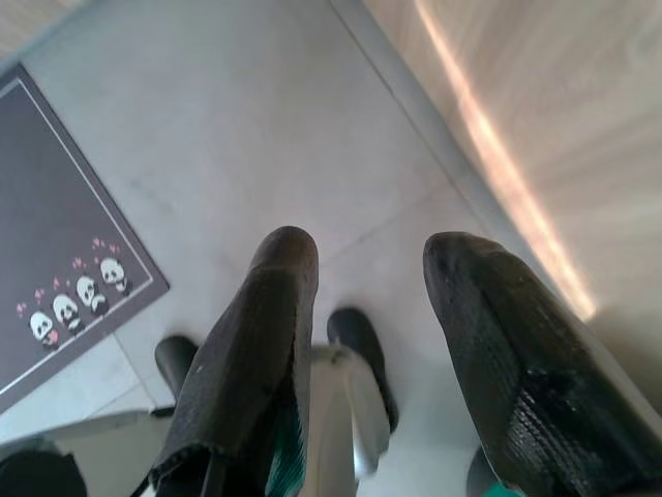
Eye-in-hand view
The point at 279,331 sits six centimetres from the camera.
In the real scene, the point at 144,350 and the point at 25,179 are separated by thirty-four centimetres, point to point.
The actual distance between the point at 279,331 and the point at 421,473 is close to sixty-five centimetres.
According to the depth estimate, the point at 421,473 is sixty centimetres from the camera.
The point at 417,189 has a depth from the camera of sixty-two centimetres.
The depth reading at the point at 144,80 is sixty-six centimetres.
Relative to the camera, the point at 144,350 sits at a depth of sixty-six centimetres.
